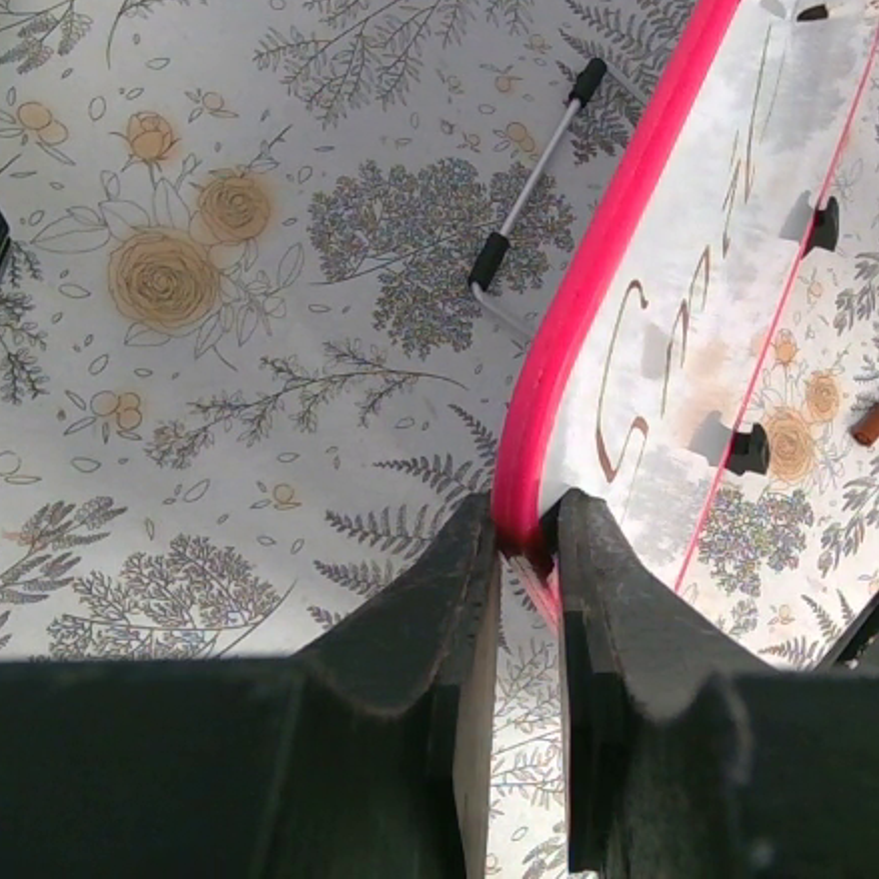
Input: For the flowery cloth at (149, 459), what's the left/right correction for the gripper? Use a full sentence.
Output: The arm's lateral step to align the jaws with the flowery cloth at (149, 459) is 14.5 centimetres left.
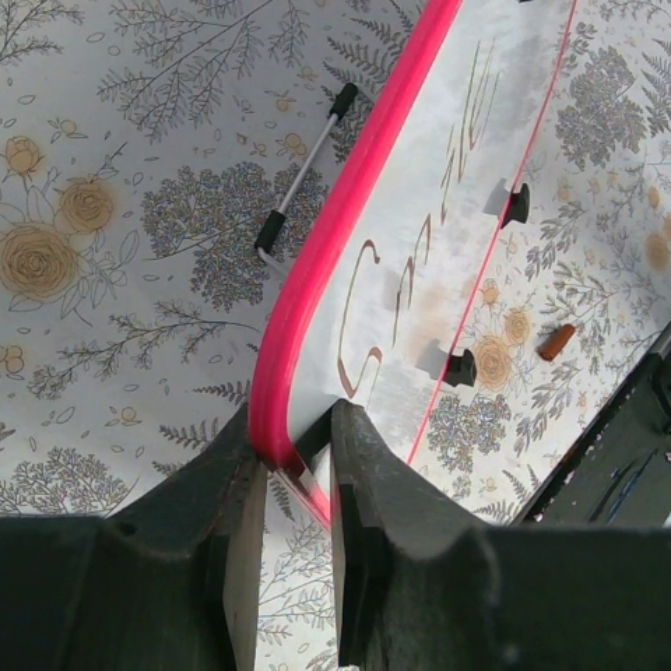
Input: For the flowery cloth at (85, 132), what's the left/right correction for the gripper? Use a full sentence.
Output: The arm's lateral step to align the jaws with the flowery cloth at (85, 132) is 12.3 centimetres left.
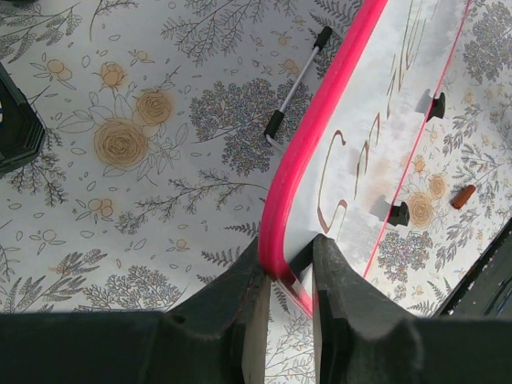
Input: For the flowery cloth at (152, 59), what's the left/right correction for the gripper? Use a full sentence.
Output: The arm's lateral step to align the jaws with the flowery cloth at (152, 59) is 12.2 centimetres left.
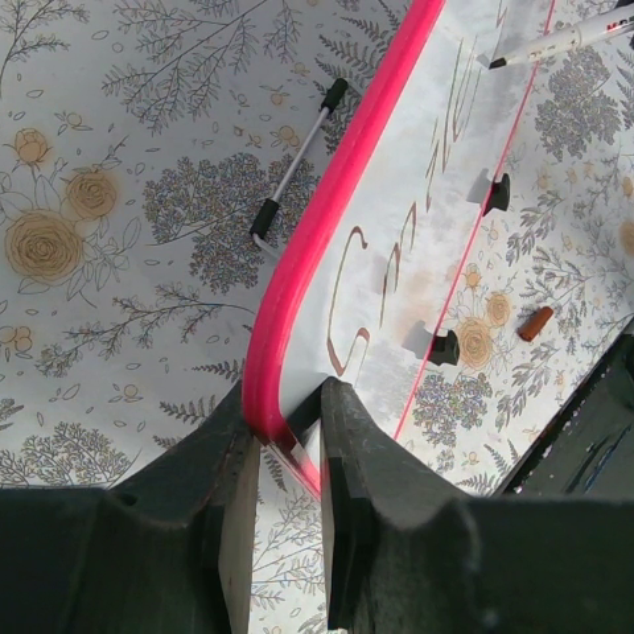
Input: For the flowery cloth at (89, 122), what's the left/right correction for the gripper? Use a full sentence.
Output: The arm's lateral step to align the jaws with the flowery cloth at (89, 122) is 12.3 centimetres left.
